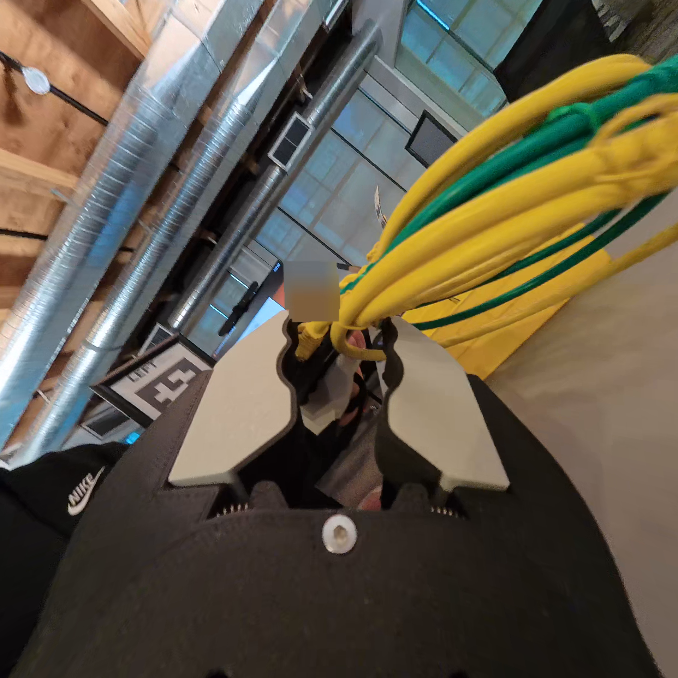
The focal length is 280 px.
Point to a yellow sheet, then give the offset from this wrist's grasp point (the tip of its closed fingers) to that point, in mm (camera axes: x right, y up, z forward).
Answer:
(506, 344), offset (213, -17, 219)

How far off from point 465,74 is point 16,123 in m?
5.335

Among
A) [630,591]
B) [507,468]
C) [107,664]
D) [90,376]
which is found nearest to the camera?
[107,664]

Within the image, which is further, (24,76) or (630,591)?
(24,76)

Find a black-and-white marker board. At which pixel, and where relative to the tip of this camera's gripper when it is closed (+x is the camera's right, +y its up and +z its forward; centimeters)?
[158,385], offset (-44.5, -12.4, 55.5)

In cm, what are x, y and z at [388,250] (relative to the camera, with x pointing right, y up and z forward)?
(1.7, 3.0, 9.6)

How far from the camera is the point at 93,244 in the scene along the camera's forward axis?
8.009 feet

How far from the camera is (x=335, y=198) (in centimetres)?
490.2

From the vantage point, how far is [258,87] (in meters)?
2.729

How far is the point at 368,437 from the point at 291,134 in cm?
405.2

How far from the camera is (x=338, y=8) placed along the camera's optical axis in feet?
9.525

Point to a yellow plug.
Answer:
[304,345]

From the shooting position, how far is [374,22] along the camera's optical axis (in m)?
3.730

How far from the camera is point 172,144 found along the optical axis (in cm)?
242.7

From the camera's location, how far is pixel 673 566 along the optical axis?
146 millimetres

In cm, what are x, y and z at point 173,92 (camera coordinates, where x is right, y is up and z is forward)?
(-124.5, 185.9, 214.4)

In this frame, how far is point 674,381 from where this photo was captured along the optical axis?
0.198 metres

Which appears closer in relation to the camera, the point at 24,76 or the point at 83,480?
the point at 83,480

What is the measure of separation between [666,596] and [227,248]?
16.071 ft

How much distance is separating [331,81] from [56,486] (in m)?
5.093
